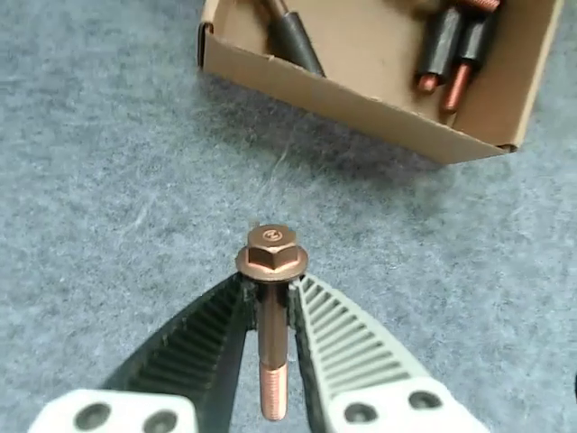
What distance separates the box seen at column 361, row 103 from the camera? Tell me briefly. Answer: About 182 millimetres from the camera.
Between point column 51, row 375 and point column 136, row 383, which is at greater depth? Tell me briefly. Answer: The farther one is point column 51, row 375.
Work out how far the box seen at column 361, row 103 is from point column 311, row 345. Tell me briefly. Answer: Best guess: 122 millimetres.
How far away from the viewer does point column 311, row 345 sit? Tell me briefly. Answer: Its depth is about 95 millimetres.
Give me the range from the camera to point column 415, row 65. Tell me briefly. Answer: Looks like 228 millimetres.
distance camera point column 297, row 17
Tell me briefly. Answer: 198 millimetres, roughly.
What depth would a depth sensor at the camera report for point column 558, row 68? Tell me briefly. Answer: Roughly 250 millimetres.
